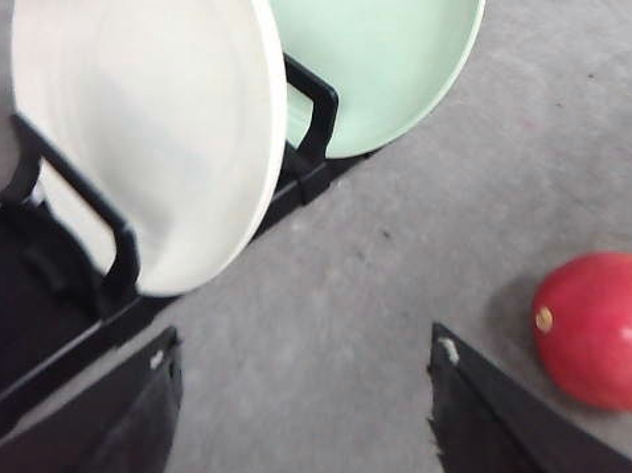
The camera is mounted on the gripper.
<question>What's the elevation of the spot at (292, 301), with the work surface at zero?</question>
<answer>0.0 cm</answer>
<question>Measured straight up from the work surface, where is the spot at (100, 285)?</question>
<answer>2.9 cm</answer>
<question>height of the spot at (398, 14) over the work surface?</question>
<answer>9.0 cm</answer>
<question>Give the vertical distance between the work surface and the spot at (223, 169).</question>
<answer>8.3 cm</answer>
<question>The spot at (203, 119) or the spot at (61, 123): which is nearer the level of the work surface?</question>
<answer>the spot at (61, 123)</answer>
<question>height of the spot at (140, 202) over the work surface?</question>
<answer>3.8 cm</answer>
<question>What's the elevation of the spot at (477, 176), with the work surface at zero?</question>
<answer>0.0 cm</answer>
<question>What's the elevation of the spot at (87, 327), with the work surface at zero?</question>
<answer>1.7 cm</answer>
